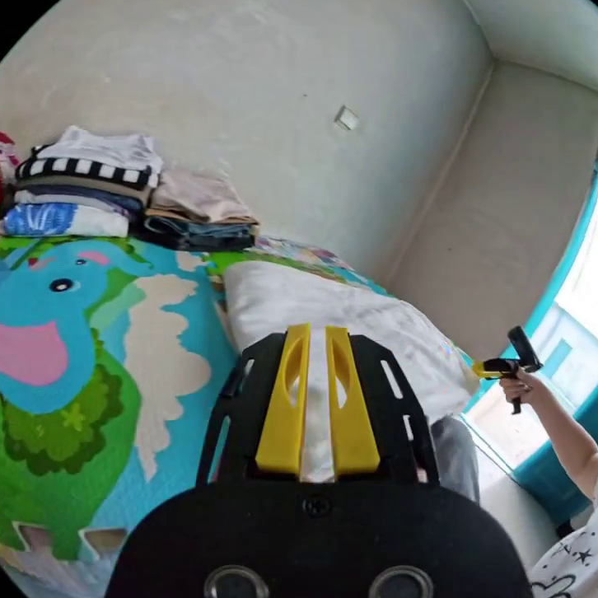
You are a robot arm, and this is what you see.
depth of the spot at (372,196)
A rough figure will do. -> ~1.67 metres
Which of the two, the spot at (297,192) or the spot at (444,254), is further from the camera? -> The spot at (444,254)
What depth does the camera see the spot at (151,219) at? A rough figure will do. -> ~0.66 metres
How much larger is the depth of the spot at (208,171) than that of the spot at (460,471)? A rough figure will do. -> ~0.72 metres
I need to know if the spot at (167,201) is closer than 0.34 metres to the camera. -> Nope
